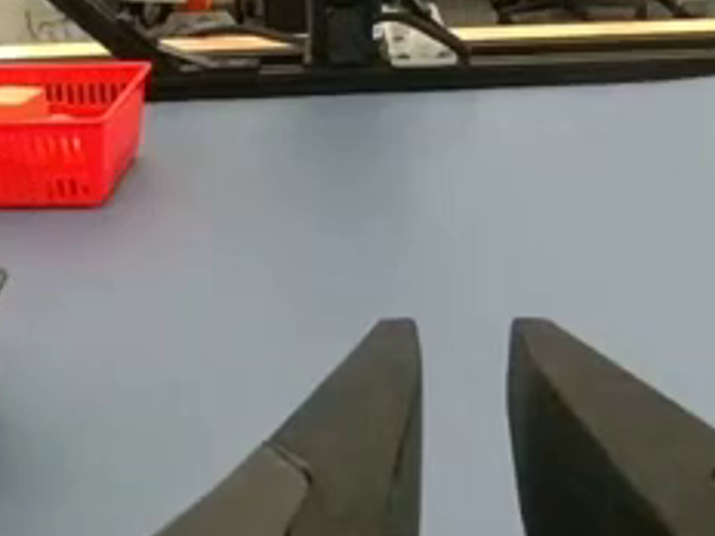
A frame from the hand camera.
Depth estimate for the spot at pixel (288, 528), please.
=> 2.5 inches.
The spot at pixel (433, 29) vs the spot at pixel (300, 303): how much deeper into the scene is the first?
=> 11.5 inches.
I need to know if the spot at pixel (137, 288) is closer than 10 inches to the camera.
=> No.
Q: distance between the spot at pixel (547, 479) and the spot at pixel (217, 411)?
=> 12.2 inches.
